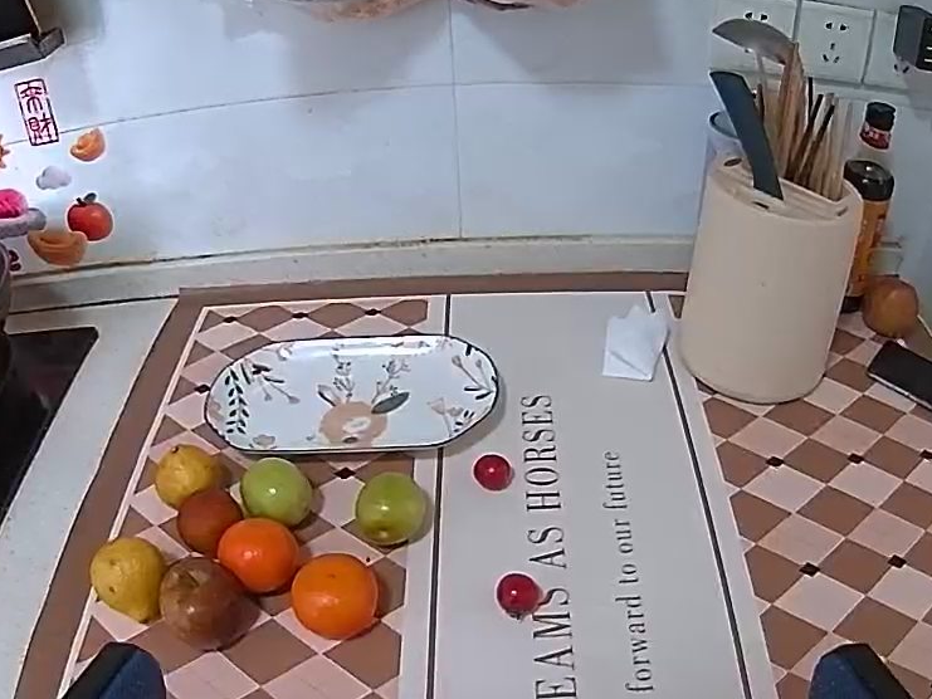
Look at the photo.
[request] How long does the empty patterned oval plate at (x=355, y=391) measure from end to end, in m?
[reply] Maybe 0.286 meters.
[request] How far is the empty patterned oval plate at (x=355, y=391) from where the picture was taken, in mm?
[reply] That's 748 millimeters.
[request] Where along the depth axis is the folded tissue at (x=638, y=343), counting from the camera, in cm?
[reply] 77.6 centimeters or so.
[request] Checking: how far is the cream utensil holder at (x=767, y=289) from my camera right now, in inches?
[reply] The cream utensil holder at (x=767, y=289) sits about 25.6 inches away.
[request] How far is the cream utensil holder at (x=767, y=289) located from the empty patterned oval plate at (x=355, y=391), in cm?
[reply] They're about 39.7 centimeters apart.
